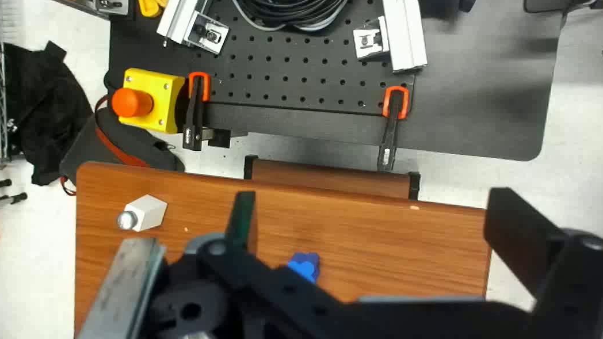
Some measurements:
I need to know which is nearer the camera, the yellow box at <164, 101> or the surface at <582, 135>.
The yellow box at <164, 101>
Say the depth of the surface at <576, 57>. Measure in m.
1.087 m
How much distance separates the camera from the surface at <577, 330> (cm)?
8.1 cm
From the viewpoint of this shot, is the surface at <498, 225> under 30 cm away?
Yes
